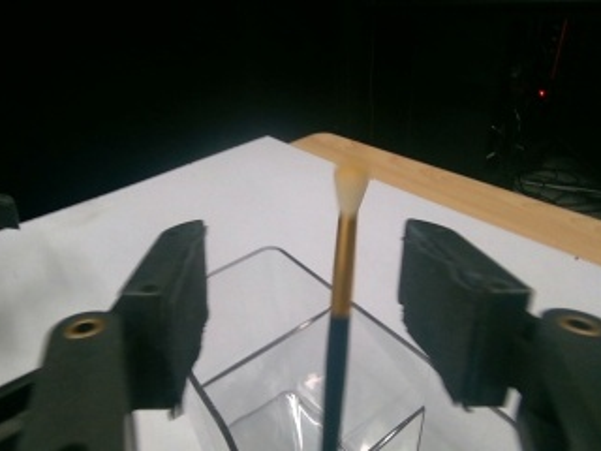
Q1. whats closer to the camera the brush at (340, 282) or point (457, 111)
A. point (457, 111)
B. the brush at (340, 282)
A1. B

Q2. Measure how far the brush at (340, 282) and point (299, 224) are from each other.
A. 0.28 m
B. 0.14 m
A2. A

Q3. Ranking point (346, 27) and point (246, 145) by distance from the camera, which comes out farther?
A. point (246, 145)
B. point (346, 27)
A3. B

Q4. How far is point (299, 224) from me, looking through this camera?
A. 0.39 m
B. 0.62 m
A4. A

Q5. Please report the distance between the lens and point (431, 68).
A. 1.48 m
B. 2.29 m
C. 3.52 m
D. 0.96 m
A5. A

